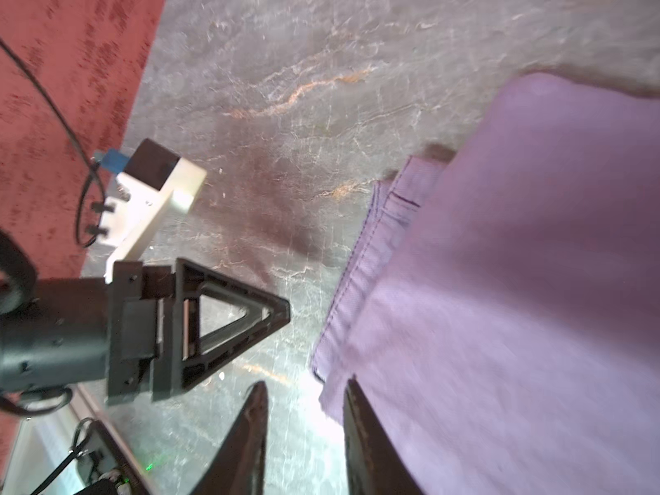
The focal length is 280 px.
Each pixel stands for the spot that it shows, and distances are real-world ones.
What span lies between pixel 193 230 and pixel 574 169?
1.126 ft

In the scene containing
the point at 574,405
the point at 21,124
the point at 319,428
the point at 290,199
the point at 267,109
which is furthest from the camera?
the point at 21,124

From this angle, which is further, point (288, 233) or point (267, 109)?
point (267, 109)

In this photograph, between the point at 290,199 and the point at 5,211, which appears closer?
the point at 290,199

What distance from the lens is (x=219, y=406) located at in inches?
11.11

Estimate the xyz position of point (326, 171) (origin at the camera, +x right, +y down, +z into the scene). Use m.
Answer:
(-0.005, -0.067, 0.263)

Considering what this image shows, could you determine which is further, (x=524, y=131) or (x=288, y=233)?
(x=288, y=233)

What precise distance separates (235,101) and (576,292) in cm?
34.3

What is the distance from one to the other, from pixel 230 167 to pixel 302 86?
4.49 inches

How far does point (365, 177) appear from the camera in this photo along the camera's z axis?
24.7 cm

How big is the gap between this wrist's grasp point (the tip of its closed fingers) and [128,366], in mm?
97

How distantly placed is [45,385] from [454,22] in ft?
1.177

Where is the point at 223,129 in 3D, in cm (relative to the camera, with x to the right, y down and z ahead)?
(-13.0, -13.3, 32.3)

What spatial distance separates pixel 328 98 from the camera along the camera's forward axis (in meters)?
0.269

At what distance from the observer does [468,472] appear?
0.155 m

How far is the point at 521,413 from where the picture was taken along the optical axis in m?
0.151

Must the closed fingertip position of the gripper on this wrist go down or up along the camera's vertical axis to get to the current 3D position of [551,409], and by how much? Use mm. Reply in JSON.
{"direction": "down", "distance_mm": 24}

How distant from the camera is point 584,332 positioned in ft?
0.485

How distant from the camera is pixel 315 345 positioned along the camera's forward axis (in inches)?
9.71

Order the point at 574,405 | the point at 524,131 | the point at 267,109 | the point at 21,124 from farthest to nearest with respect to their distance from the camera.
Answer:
the point at 21,124 → the point at 267,109 → the point at 524,131 → the point at 574,405

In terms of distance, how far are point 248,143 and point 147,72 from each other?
0.266m

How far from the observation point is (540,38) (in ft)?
0.678

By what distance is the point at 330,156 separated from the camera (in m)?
0.262

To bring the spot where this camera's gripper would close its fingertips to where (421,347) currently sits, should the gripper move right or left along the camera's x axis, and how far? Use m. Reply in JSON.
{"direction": "right", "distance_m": 0.062}

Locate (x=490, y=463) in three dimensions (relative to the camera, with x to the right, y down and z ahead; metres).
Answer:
(0.080, 0.102, 0.152)

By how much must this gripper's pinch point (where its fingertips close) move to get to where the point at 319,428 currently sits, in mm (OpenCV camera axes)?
(0, 94, 143)

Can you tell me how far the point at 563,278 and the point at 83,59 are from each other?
0.620m
